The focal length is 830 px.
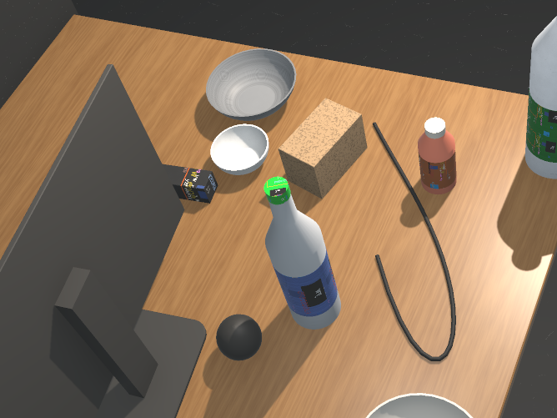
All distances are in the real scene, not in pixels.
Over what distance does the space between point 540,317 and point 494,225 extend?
1.003 m

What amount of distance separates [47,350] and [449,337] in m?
0.547

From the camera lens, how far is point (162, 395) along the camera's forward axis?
3.925 feet

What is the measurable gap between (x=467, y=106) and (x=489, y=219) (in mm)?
233

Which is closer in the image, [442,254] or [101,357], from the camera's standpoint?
[101,357]

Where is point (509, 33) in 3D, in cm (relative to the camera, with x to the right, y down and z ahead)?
(76.0, -57.6, 276.8)

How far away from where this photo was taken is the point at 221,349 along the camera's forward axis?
3.884 ft

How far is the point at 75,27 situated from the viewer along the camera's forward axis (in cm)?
174.7

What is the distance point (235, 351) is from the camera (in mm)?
1172

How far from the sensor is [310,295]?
114.4 cm

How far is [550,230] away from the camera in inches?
48.91

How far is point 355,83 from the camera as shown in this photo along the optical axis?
58.72 inches

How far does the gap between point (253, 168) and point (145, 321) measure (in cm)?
31.2

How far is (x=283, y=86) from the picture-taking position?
4.937 ft

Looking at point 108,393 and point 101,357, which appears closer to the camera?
point 101,357

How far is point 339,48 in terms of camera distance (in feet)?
9.471

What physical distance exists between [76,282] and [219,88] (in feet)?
2.012

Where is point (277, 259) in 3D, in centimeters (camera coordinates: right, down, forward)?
(-0.2, 6.6, 108.1)

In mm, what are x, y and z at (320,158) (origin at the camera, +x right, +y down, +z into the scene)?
(65, -78, 1296)

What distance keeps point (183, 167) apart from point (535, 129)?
0.566 meters
